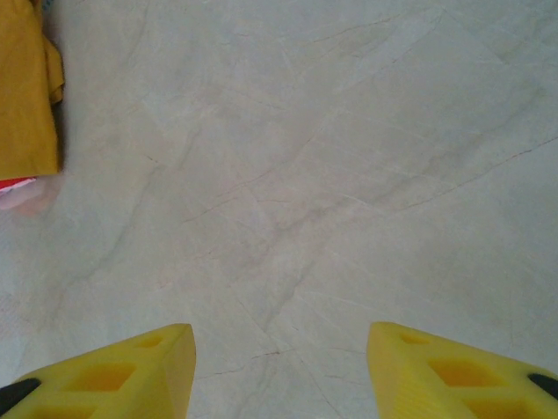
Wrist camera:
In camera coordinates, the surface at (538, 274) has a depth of 14.8 cm.
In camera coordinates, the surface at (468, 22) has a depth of 16.4 cm.
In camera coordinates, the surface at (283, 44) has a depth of 22.5 cm.
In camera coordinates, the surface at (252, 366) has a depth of 23.9 cm.
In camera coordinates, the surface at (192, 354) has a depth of 9.2 cm.
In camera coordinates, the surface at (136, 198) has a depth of 32.0 cm.
